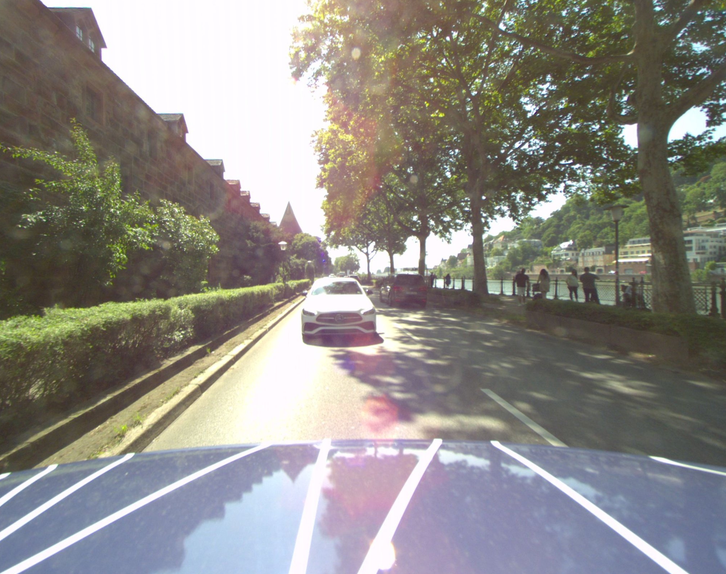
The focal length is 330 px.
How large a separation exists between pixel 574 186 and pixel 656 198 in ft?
47.3

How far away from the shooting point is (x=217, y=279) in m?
22.6

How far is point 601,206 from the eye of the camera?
65.4 feet

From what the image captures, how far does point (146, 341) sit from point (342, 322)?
4.10m

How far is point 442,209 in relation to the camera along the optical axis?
35.7 m

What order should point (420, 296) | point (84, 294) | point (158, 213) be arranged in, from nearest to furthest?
point (84, 294)
point (158, 213)
point (420, 296)

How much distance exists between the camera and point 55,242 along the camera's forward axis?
6.16 meters

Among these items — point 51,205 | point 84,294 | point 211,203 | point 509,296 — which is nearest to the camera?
point 84,294

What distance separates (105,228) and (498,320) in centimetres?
1244

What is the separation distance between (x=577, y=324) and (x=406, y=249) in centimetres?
6605

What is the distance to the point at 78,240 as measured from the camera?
24.1 ft

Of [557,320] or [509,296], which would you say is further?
[509,296]

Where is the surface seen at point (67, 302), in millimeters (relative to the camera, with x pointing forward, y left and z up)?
(7928, 7917, -431)

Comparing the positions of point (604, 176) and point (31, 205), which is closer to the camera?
point (31, 205)

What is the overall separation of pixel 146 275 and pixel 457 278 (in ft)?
92.0

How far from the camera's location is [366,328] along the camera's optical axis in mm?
8087

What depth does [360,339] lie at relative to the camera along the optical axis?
841 cm

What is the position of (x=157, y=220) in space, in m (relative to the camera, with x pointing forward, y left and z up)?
(11.73, 7.99, 2.55)

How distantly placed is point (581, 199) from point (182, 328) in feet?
77.7

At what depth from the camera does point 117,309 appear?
11389 mm

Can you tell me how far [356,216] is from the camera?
4652cm

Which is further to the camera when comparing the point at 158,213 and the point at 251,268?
the point at 251,268

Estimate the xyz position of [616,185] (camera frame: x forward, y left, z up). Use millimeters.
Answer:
(19164, -13450, 5473)
